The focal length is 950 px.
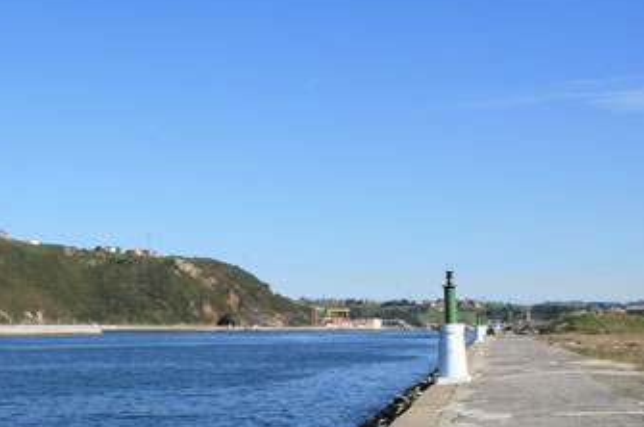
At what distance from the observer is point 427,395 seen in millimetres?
24368

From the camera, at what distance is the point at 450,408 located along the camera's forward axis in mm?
20281

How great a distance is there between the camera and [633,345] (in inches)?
2218

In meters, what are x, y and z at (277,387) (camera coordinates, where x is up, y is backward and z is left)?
(-8.33, -44.87, 2.10)

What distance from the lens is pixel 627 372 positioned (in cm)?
3135

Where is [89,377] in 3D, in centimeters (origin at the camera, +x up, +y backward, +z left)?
(-911, -5110, 1289)

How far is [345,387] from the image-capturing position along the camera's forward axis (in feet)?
153

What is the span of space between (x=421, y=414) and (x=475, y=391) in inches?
237

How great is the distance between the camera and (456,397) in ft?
76.5

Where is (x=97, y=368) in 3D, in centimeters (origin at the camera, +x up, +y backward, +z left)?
(-1038, -6191, 1508)

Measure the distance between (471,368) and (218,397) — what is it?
33.6 ft

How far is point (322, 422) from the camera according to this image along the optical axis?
97.4ft

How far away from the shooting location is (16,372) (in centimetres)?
5713

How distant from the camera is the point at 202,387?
4400 cm
